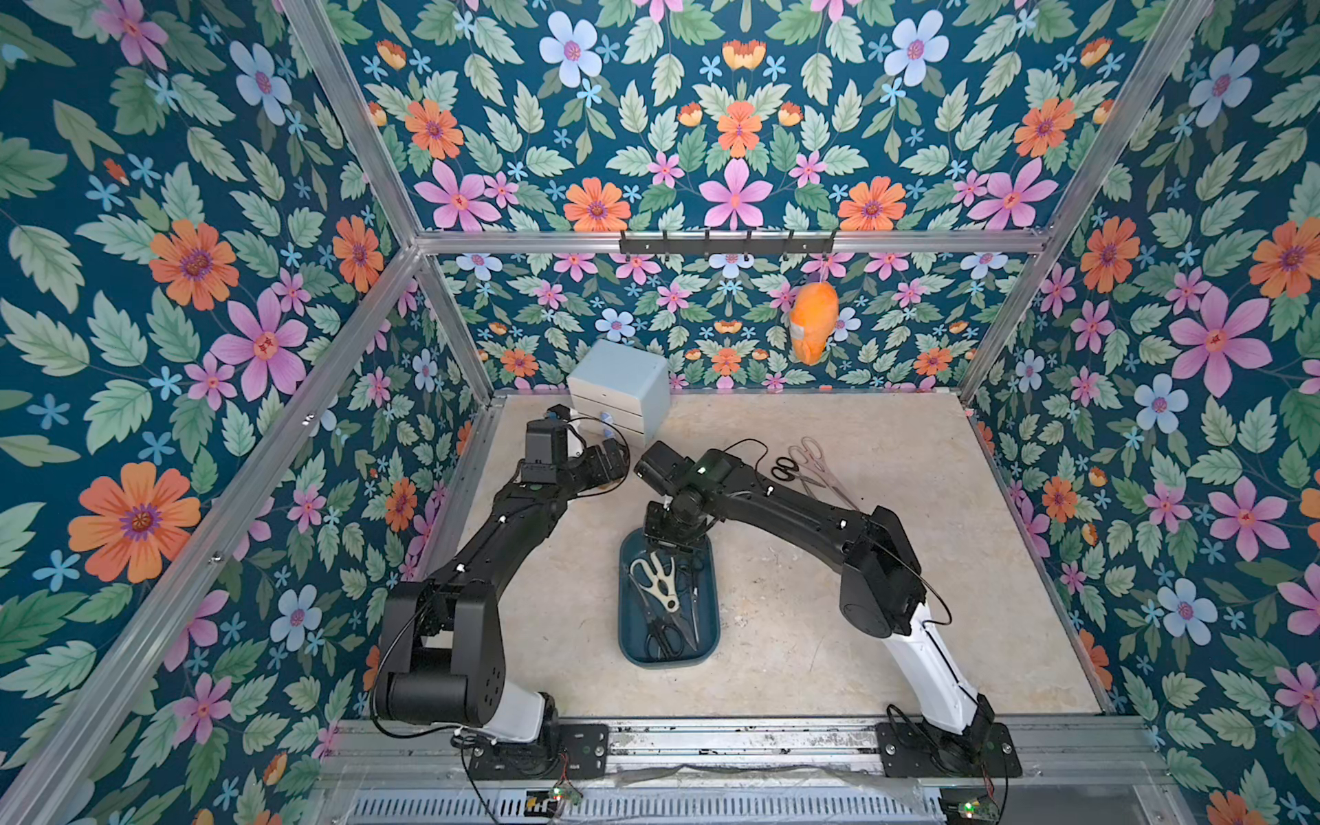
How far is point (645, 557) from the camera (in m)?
0.94
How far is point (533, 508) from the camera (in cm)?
61.9
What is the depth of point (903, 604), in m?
0.57
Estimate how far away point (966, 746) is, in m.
0.64
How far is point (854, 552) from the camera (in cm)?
53.8
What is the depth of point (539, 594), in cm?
91.5
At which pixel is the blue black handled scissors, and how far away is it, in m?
(657, 641), 0.846 m
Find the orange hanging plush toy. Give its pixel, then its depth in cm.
(814, 322), 98.8 cm
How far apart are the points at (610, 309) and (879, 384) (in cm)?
68.4
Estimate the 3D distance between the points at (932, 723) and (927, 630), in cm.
15.9
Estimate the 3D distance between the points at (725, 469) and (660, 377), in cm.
43.5
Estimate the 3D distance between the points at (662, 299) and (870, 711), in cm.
85.2
